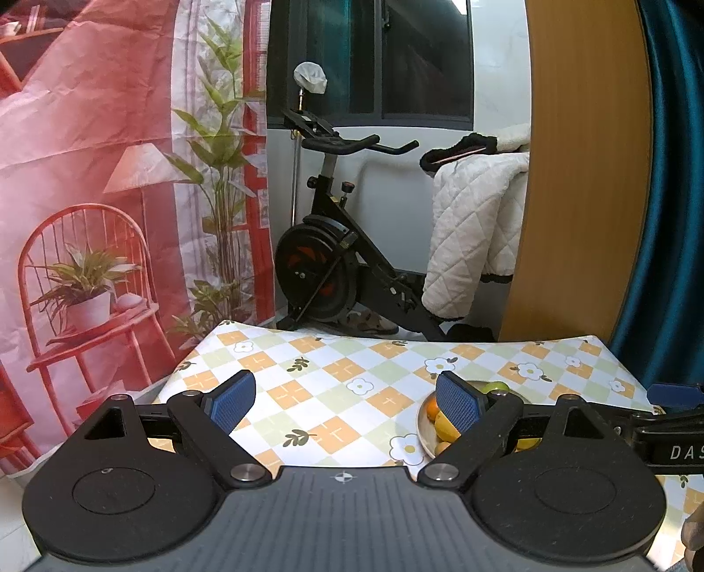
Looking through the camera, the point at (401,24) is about 1214 mm away.
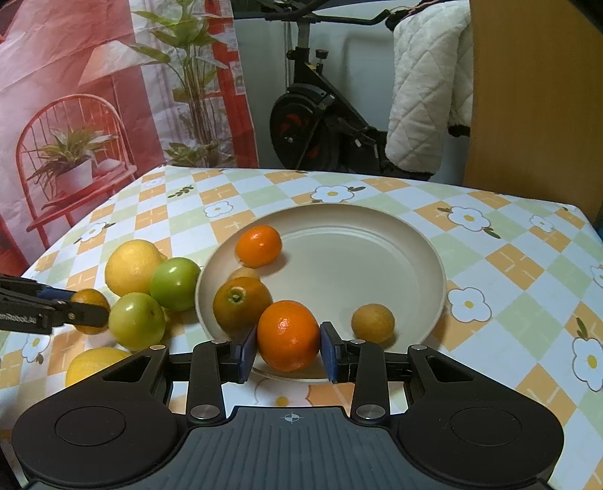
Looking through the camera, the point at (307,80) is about 1020 mm away.
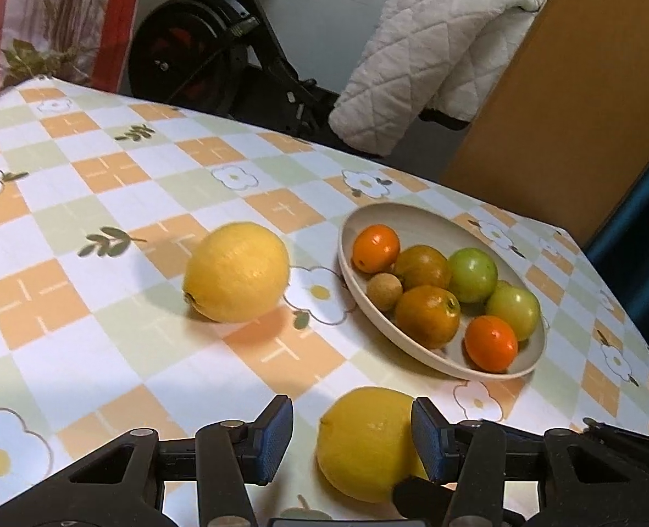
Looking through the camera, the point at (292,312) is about 269 mm away.
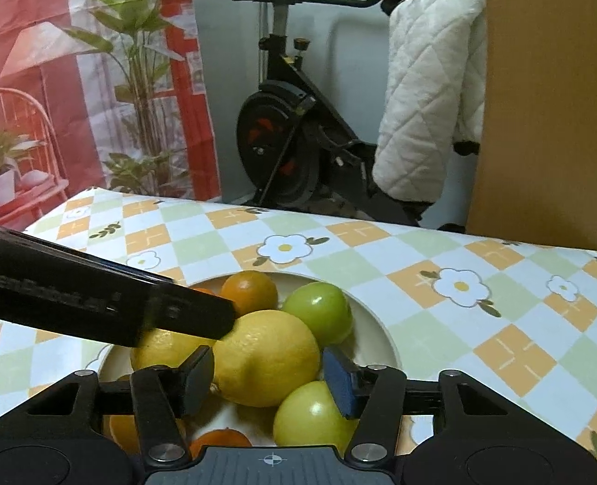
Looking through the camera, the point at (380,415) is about 70 mm away.
